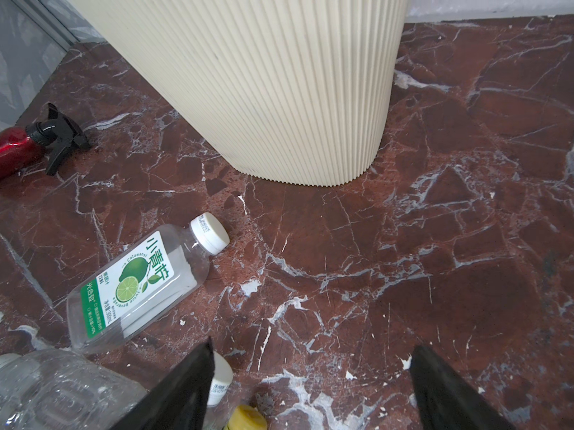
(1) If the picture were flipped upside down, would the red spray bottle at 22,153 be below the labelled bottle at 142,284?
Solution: Yes.
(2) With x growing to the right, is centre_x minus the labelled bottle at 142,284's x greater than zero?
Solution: Yes.
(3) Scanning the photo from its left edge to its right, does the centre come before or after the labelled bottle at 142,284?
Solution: After.
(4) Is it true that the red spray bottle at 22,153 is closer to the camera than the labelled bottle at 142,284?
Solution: No.
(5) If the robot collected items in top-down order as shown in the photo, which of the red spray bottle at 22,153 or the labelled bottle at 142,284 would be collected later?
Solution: The labelled bottle.
